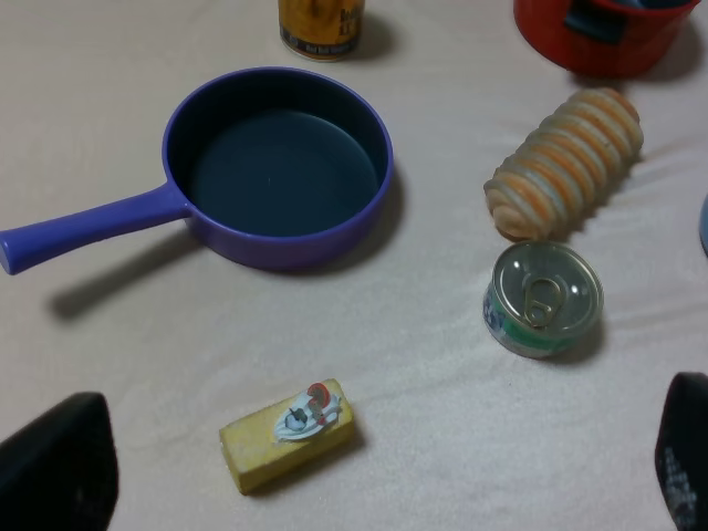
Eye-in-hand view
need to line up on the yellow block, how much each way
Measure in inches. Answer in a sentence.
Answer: Slide 2 in to the left and 5 in down.
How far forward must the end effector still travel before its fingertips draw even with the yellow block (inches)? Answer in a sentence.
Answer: The yellow block is 6 in ahead.
